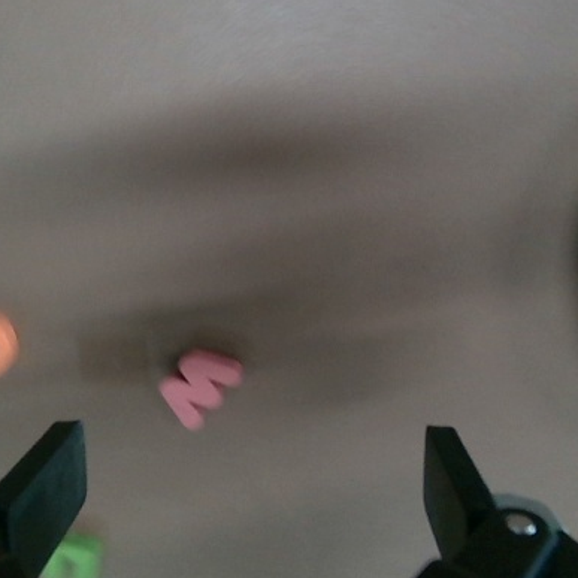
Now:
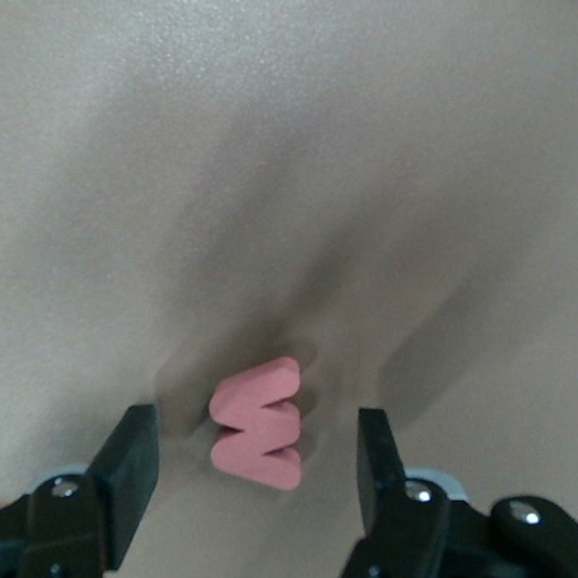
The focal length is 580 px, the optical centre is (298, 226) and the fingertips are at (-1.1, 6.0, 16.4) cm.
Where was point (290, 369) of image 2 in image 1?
[236, 370]
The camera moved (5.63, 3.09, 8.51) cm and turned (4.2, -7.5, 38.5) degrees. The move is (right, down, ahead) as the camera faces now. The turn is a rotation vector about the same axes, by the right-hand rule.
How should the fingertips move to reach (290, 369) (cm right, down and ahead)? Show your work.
Match in image 1: (236, 370)
Lens distortion: small
With the camera's turn undone = (236, 370) rotated by (-4.2, 7.5, -38.5) degrees = (426, 397)
Parallax in x = 426 - 290 = 136 px
Pixels from centre = 426 - 298 = 128 px
Depth = (focal length * move right - pixels from centre * move ahead) / parallax = (580 * 5.63 - 128 * 8.51) / 136 = (3265.4 - 1089.28) / 136 = 2176.12 / 136 = 16.0 cm
Right of the camera = (x - centre x) * depth / focal length = (290 - 298) * 16.0 / 580 = -0.2 cm
Down from the camera = (y - centre y) * depth / focal length = (369 - 226) * 16.0 / 580 = 3.9 cm
Offset = (right, down, depth) - fingertips = (-0.2, 3.9, 16.0) - (-1.1, 6.0, 16.4) = (0.9, -2.1, -0.4) cm
If I closed now, would that point be between the fingertips? no
